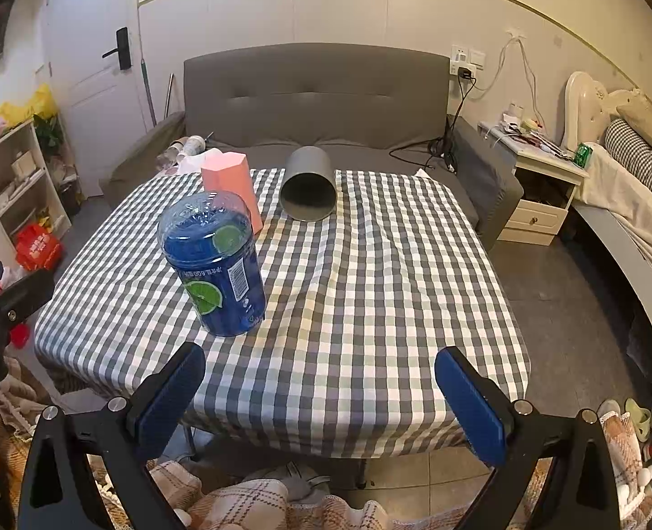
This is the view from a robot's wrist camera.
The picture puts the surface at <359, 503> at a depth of 45.9 centimeters.
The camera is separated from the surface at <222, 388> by 19.2 centimeters.
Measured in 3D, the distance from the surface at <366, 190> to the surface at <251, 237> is 25.4 centimeters.
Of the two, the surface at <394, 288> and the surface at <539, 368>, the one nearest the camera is the surface at <394, 288>.
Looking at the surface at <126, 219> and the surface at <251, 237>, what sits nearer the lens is the surface at <251, 237>.
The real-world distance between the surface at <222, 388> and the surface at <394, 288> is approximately 18.2 centimeters.
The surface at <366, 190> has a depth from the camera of 40.0 centimeters.
